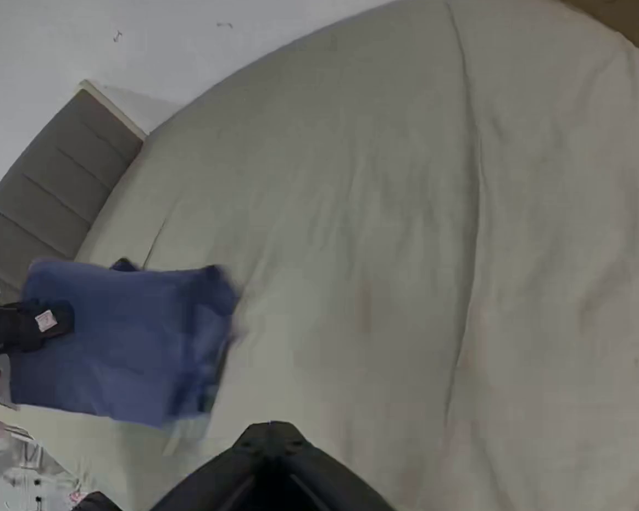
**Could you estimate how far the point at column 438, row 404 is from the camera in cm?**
18.3cm.

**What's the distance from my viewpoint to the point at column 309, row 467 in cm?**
7.1cm.

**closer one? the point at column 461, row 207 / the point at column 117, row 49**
The point at column 461, row 207.

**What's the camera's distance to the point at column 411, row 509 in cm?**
14.8cm.

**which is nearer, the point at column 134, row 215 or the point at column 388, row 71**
The point at column 388, row 71.

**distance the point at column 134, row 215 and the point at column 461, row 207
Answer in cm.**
66.0cm.

